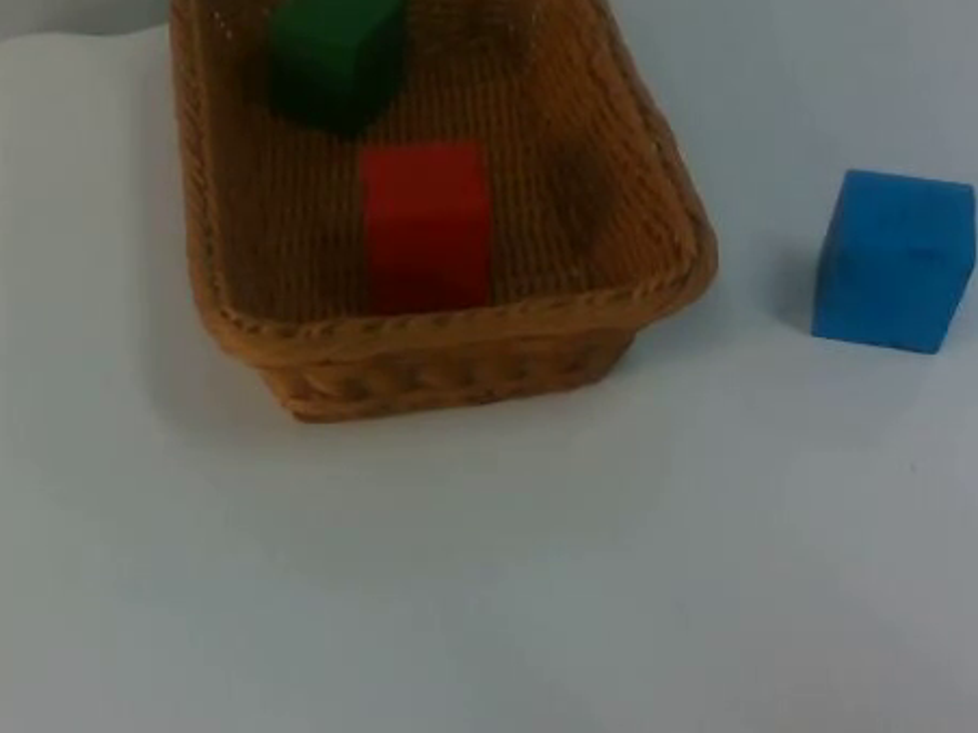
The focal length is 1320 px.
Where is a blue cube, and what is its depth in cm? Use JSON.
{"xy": [896, 258], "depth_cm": 51.3}
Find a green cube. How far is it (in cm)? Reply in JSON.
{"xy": [338, 42], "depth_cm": 60.1}
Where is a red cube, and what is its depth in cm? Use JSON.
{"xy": [425, 219], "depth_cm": 51.8}
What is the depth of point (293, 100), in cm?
63.8
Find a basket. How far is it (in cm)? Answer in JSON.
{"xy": [671, 219], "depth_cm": 50.5}
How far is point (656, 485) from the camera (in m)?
0.506
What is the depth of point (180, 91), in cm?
58.1
